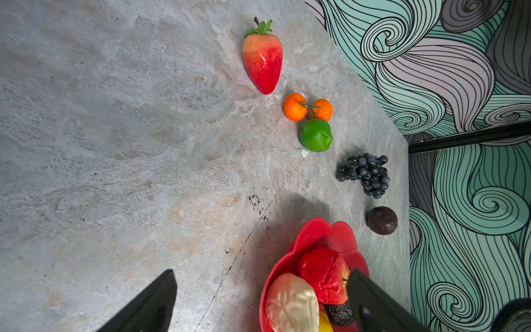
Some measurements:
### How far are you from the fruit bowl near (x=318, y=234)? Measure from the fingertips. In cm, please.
Approximately 22 centimeters.

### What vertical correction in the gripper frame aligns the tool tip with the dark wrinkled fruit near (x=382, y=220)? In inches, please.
You'd move 8 inches down.

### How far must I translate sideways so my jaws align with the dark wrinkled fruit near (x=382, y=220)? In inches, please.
That's 11 inches right.

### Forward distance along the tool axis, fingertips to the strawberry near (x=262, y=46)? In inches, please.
That'd be 9 inches.

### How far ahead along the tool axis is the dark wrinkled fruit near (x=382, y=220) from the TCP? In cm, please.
Approx. 26 centimeters.

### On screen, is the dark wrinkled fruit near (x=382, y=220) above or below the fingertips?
In the shot, the dark wrinkled fruit near (x=382, y=220) is above the fingertips.

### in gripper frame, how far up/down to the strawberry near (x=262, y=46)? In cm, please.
Go 11 centimeters up.

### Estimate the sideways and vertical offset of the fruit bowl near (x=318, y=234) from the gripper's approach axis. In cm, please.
Shift 9 centimeters right and 12 centimeters down.

